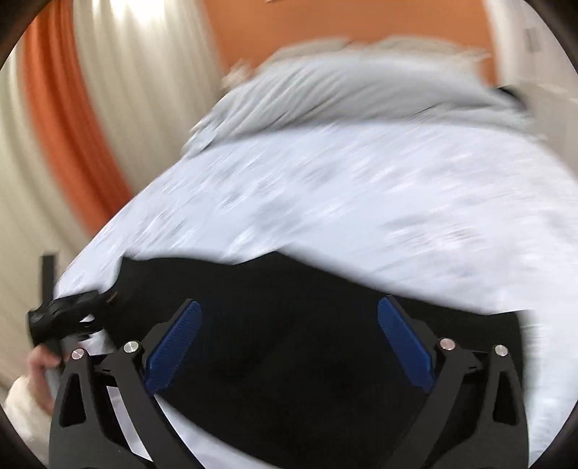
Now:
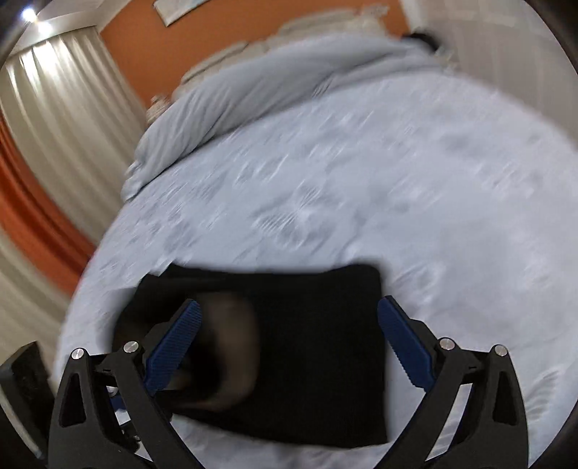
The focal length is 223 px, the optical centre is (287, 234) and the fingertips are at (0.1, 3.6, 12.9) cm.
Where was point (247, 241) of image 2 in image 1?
[386, 255]
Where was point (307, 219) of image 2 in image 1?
[451, 252]
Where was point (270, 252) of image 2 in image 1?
[418, 275]
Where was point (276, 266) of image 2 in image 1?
[426, 294]
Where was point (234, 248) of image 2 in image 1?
[367, 258]
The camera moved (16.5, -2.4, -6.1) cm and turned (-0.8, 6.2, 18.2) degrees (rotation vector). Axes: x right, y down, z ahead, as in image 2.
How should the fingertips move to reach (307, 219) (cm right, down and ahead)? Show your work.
In image 1: (451, 252)
Lens distortion: too large to triangulate
Depth by eye ≈ 33.4 cm
Right of the camera = (x − centre x) × depth ÷ focal length = (307 − 287) × 33.4 ÷ 223 = 3.0 cm
Down from the camera = (y − centre y) × depth ÷ focal length = (219 − 234) × 33.4 ÷ 223 = -2.2 cm
Offset = (right, down, depth) − fingertips = (3.0, -2.2, 33.4) − (0.1, 3.6, 12.9) = (2.9, -5.8, 20.5) cm
Between the fingers? no
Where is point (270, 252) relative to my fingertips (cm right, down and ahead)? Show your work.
In image 1: (418, 275)
Lens distortion: too large to triangulate
Depth by eye ≈ 31.7 cm
Right of the camera = (x − centre x) × depth ÷ focal length = (270 − 287) × 31.7 ÷ 223 = -2.4 cm
Down from the camera = (y − centre y) × depth ÷ focal length = (252 − 234) × 31.7 ÷ 223 = 2.6 cm
Offset = (right, down, depth) − fingertips = (-2.4, 2.6, 31.7) − (0.1, 3.6, 12.9) = (-2.5, -1.0, 18.8) cm
Between the fingers? no
